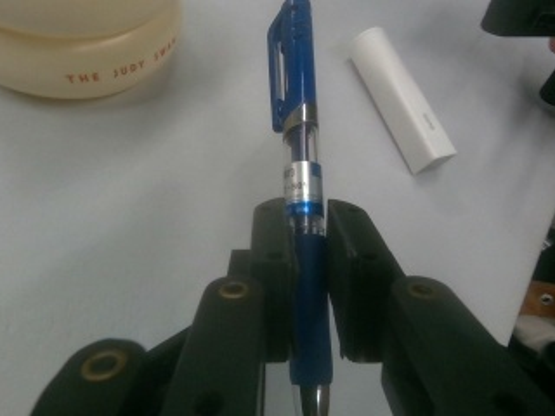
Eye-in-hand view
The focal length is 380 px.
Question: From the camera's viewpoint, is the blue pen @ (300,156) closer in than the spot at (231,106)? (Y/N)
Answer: Y.

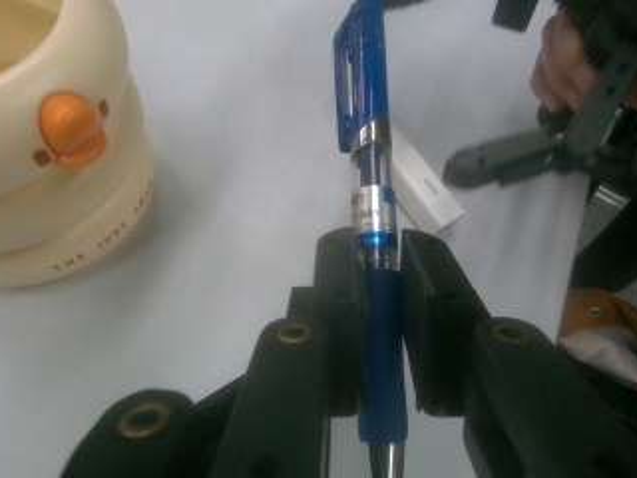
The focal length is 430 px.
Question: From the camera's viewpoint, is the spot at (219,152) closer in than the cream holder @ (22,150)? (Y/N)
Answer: N.

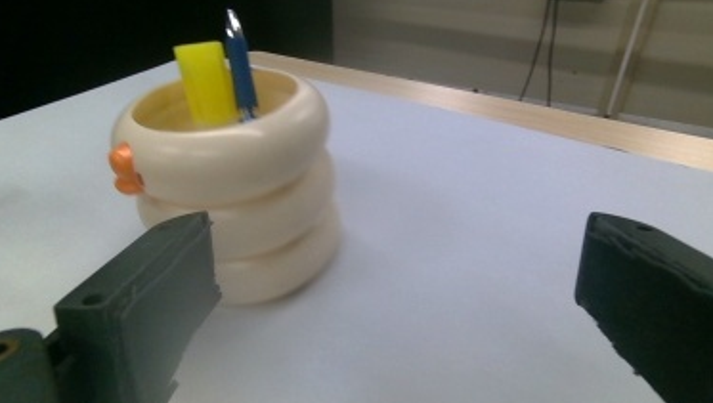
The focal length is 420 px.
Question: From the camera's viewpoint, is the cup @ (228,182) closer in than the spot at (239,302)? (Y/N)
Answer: Y.

